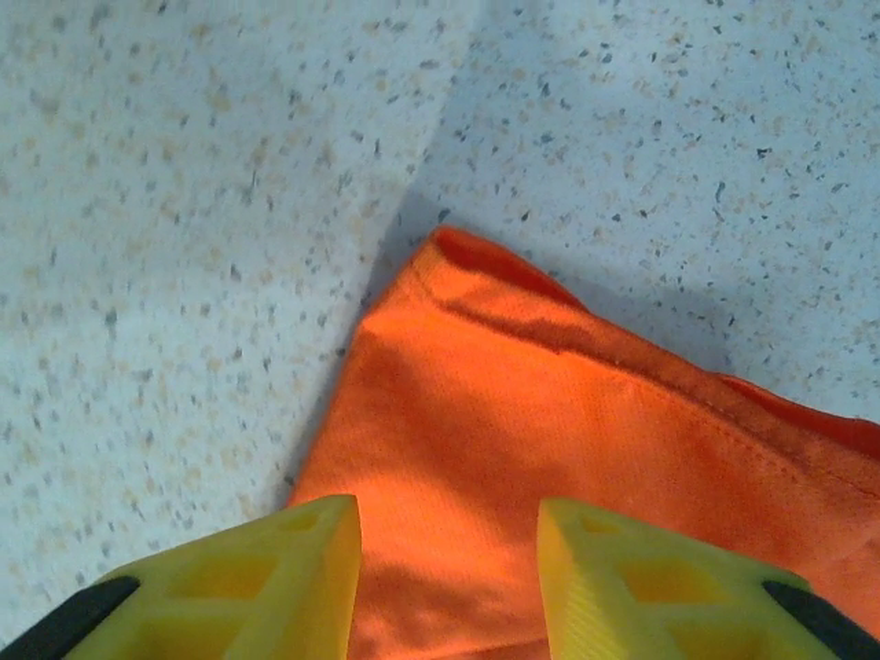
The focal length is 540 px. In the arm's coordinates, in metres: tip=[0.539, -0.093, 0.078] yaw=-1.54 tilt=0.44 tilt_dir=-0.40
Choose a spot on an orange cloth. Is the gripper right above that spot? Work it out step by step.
Orange cloth: at (487, 399)
Going straight down, the gripper lands at: (409, 439)
Error right in the image ≈ 0.022 m
Error up in the image ≈ 0.010 m
Image right, in the arm's axes = (cos(yaw), sin(yaw)) = (cos(-1.54), sin(-1.54)) = (0.031, -1.000)
Image up, in the arm's axes = (-sin(yaw), cos(yaw)) = (1.000, 0.031)
Move = error right * image right + error up * image up = 0.022 * (0.031, -1.000) + 0.010 * (1.000, 0.031) = (0.011, -0.022) m
Goal = tip + move = (0.539, -0.093) + (0.011, -0.022) = (0.550, -0.115) m
Length of the move = sqrt(0.011^2 + (-0.022)^2) = 0.025 m
Lined up (within 0.02 m)? 0.025 >= 0.02, so no
